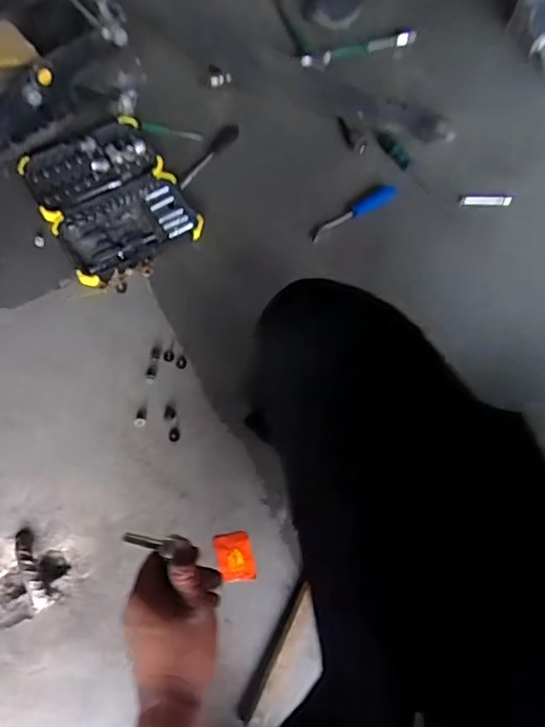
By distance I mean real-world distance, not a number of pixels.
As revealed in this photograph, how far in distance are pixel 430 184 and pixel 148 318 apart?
64.7cm

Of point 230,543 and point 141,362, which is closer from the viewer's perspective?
point 230,543

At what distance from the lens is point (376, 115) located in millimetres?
1221

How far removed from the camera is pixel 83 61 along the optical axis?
39.63 inches

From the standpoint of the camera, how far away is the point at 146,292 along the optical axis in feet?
3.234

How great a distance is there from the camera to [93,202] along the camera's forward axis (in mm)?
1021

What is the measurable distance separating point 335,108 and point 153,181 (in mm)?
437

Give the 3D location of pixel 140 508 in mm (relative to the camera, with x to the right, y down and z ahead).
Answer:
(-221, 239, 853)

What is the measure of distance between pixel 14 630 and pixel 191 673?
1.715ft

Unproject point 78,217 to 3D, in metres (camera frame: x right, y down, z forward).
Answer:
(-0.372, -0.277, 1.002)

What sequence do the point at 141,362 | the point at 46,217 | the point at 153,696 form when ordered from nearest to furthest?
1. the point at 153,696
2. the point at 141,362
3. the point at 46,217

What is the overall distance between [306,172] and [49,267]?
1.817 ft

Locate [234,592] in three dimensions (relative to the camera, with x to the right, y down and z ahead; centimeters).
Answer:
(-6.2, 35.5, 81.2)

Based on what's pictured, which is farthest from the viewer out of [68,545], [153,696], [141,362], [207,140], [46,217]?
[207,140]

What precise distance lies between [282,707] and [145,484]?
38.1cm

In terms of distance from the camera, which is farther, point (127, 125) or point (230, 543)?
point (127, 125)

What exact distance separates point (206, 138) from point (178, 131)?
0.194 ft

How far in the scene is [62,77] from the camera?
3.326ft

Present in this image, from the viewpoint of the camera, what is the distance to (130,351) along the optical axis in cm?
92.3

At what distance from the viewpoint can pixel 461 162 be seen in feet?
3.976

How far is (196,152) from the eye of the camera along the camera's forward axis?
116.4cm

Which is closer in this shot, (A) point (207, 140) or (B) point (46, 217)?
(B) point (46, 217)

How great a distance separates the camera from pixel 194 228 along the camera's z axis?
1034 mm
